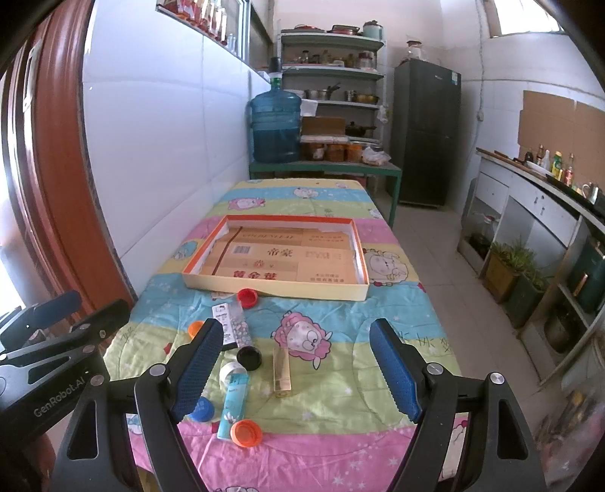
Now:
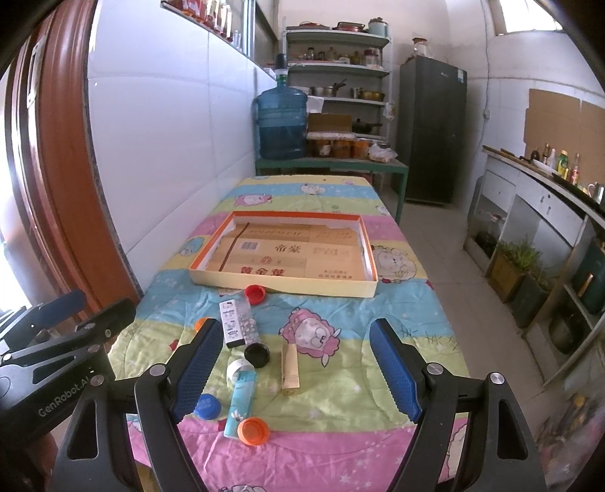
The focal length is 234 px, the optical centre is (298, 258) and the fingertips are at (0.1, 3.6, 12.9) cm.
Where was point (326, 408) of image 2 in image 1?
[318, 411]
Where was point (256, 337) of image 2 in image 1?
[248, 340]
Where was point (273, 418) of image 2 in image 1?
[265, 421]
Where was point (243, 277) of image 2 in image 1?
[236, 281]
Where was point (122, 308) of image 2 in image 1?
[117, 309]
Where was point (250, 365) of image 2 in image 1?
[243, 368]
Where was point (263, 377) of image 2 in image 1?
[256, 380]
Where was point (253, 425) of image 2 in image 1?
[246, 427]
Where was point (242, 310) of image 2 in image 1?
[234, 314]
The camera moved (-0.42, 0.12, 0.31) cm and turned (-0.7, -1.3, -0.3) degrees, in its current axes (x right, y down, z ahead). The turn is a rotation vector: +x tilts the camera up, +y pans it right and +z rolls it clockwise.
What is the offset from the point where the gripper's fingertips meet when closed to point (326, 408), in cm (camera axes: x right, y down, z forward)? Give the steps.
Match in image 1: (318, 411)
Lens distortion: too large to triangulate
Depth by eye ≈ 20.8 cm
Right of the camera ≈ 3.0 cm
Down from the camera ≈ 15.8 cm
From the fingertips = (right, down, depth) − fingertips = (3.0, 15.8, 20.8) − (0.1, 3.6, 12.9) = (2.9, 12.2, 7.9) cm
Is that point where the fingertips would close? no
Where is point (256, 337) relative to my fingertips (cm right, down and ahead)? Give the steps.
Match in image 1: (248, 340)
Lens distortion: small
Corrected for the turn = (248, 340) rotated by (0.7, 1.3, 0.3) degrees = (253, 336)
Disparity in x = 253 − 256 = -3 px, too small to triangulate
Depth by eye ≈ 27.0 cm
Right of the camera ≈ -5.0 cm
Down from the camera ≈ 9.5 cm
From the fingertips = (right, down, depth) − fingertips = (-5.0, 9.5, 27.0) − (0.1, 3.6, 12.9) = (-5.1, 5.9, 14.1) cm
Is that point where the fingertips would close? no
